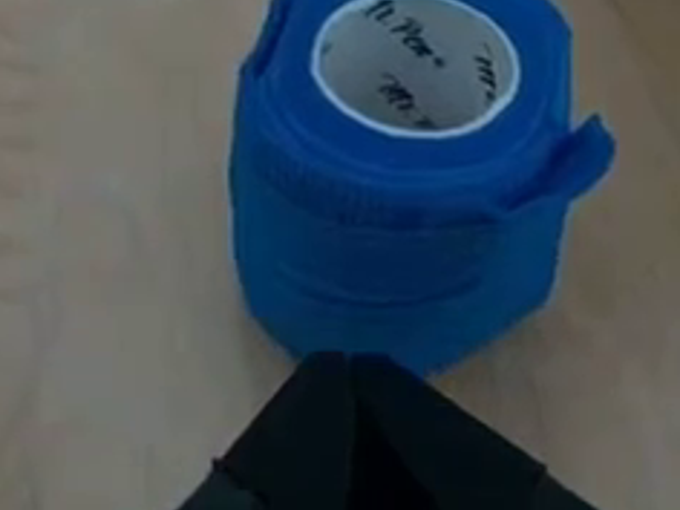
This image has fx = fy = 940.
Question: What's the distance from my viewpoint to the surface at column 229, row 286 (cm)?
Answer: 16.9 cm

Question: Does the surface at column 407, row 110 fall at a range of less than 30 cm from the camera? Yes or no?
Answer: yes

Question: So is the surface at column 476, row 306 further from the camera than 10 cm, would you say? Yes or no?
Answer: yes

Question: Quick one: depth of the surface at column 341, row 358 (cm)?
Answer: 10.4 cm

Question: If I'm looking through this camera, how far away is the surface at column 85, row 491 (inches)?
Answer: 5.7 in

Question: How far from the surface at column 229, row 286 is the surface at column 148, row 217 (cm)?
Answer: 2.2 cm

